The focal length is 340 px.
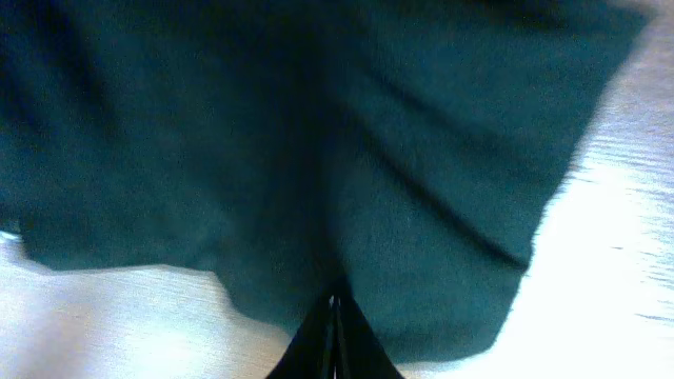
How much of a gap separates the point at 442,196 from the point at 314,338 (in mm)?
72

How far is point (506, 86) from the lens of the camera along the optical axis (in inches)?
3.94

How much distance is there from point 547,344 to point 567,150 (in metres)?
0.094

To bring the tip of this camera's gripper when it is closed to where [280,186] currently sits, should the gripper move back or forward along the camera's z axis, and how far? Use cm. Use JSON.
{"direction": "forward", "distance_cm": 3.9}

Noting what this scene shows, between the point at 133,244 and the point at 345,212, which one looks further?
the point at 133,244

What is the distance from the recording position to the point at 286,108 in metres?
0.120

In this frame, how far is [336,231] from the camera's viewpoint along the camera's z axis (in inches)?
5.20

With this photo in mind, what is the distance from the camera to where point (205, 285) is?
17.4 cm

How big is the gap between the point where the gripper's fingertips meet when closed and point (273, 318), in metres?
0.086

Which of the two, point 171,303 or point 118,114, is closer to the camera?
point 118,114

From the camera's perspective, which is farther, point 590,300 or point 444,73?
point 590,300

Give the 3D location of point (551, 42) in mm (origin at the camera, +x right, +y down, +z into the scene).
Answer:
(59, -40, 92)

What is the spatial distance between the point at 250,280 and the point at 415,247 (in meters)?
0.079

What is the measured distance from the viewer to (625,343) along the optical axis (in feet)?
0.473

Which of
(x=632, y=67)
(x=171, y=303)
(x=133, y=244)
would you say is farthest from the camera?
(x=171, y=303)

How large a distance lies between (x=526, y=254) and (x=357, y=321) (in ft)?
0.277

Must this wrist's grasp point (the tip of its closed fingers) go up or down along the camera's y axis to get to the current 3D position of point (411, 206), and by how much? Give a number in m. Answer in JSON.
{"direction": "up", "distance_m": 0.028}

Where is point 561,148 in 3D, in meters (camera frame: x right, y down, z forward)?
(0.074, -0.013, 0.110)

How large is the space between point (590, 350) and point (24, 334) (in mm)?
332

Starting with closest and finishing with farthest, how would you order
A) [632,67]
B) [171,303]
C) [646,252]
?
[632,67], [646,252], [171,303]

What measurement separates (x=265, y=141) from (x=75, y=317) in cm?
18.4

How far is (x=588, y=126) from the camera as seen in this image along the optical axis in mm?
106

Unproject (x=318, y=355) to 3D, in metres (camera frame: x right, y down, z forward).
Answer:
(-0.003, 0.030, 0.062)

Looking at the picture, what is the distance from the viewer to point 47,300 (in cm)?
20.5

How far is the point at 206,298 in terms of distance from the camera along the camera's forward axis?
7.02 inches

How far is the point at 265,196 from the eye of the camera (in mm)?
137

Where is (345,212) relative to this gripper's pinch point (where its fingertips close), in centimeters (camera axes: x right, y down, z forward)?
(0.5, -2.6, 3.4)
